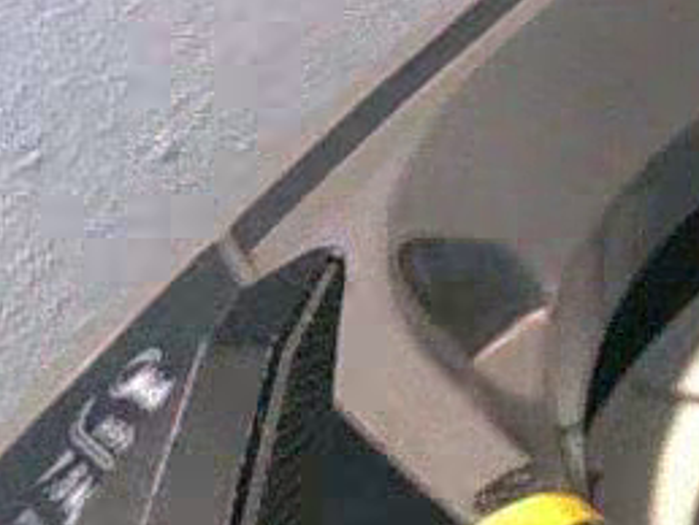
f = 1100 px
What's the camera's distance to the point at (377, 385)? I need it in cm. Just the number.
19.7

the depth at the point at (212, 472)? I need it in cm. Just the number.
8.1

The point at (383, 101) — depth? I need it in cm. Just the number.
28.6

